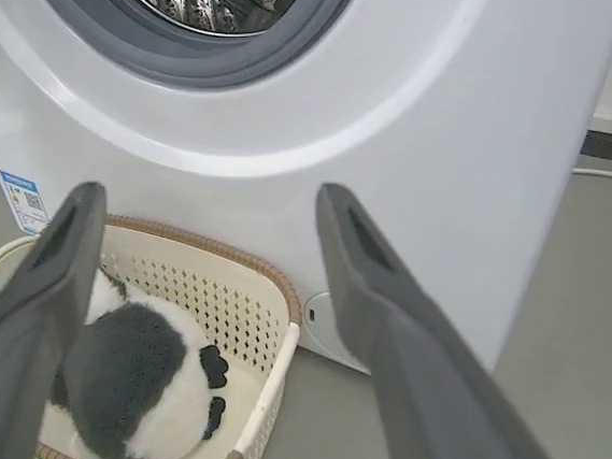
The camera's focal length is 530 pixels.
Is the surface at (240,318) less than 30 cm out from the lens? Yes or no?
No.
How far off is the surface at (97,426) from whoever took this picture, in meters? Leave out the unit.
0.449
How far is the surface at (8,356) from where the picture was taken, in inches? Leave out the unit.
2.7
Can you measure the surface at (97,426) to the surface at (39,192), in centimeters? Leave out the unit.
31.4
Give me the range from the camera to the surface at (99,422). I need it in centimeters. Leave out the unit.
44.9
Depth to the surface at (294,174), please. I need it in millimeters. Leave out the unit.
434
